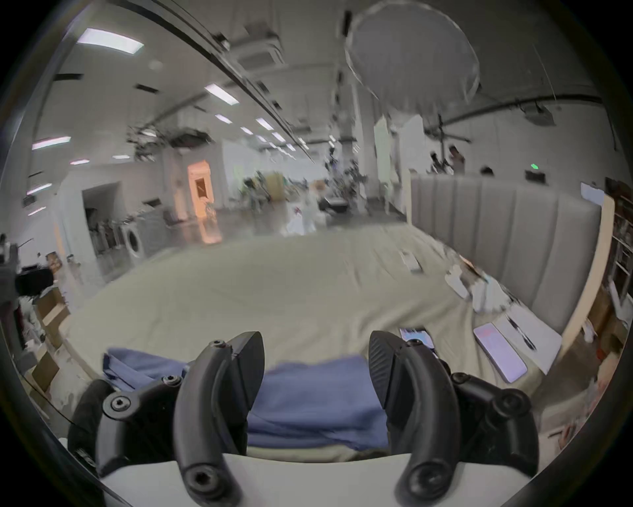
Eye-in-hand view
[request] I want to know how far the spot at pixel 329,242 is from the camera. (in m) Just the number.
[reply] 1.00
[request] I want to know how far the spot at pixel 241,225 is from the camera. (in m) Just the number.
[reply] 4.35
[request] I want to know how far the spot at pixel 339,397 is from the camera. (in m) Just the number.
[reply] 0.25
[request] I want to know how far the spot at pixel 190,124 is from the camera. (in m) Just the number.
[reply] 5.45
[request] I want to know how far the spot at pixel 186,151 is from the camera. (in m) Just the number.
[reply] 6.05
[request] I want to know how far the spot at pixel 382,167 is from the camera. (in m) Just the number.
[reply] 3.88
